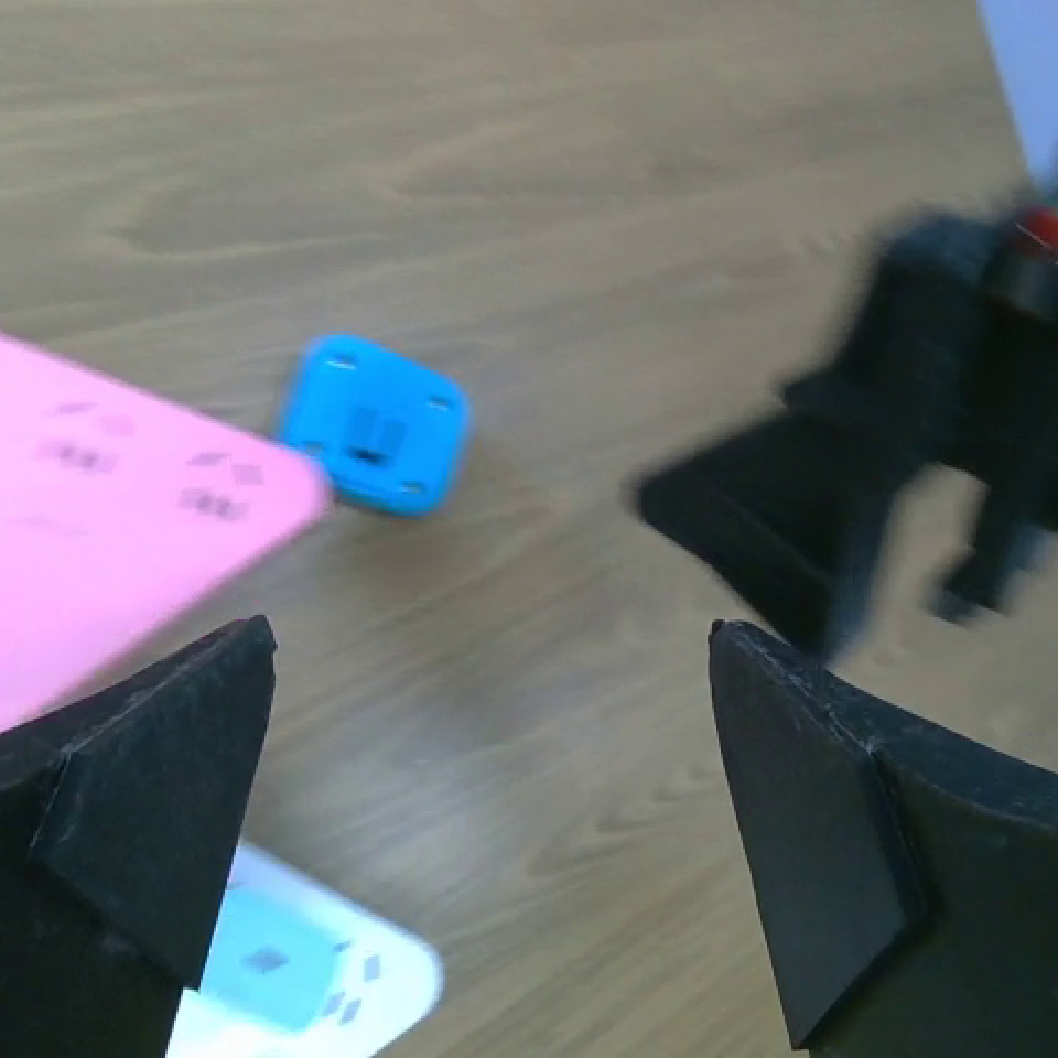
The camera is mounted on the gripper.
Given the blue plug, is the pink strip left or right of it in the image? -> left
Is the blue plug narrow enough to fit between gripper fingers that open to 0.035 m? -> no
